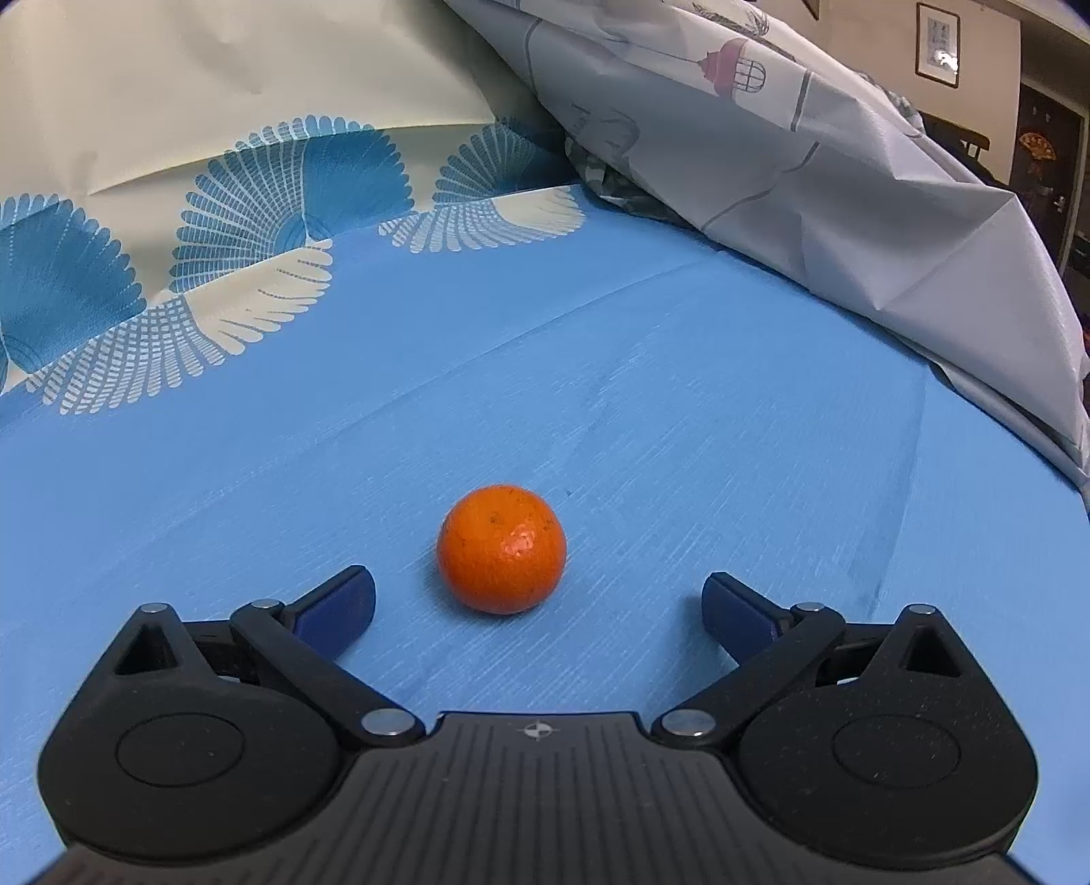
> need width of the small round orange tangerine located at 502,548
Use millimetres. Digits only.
36
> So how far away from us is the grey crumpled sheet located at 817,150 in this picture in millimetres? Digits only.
320
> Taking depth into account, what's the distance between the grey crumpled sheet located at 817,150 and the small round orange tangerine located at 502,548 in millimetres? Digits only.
412
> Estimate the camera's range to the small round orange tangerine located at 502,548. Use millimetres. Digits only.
131
